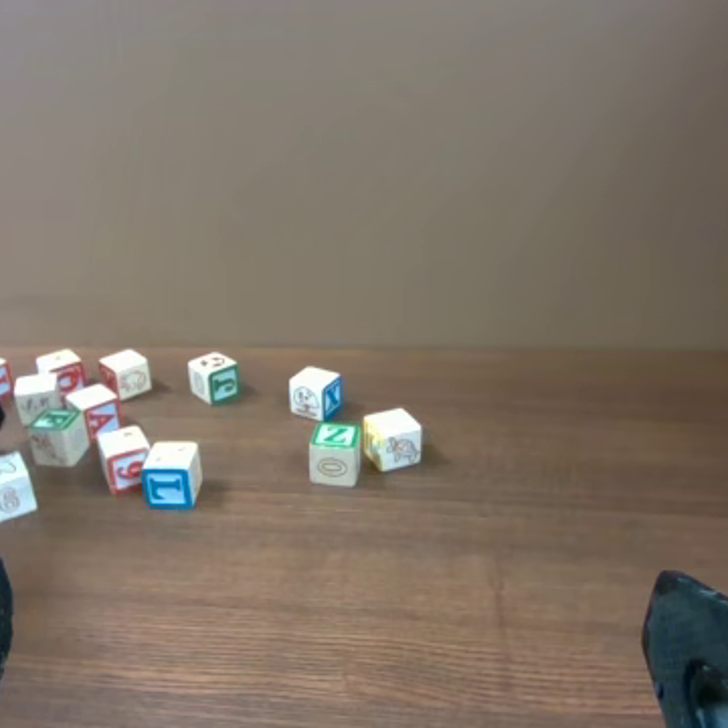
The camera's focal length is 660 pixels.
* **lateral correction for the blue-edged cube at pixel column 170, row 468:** left
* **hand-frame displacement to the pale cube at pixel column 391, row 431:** 4.0 centimetres right, 15.6 centimetres down, 31.3 centimetres forward
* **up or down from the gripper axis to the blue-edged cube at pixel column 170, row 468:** down
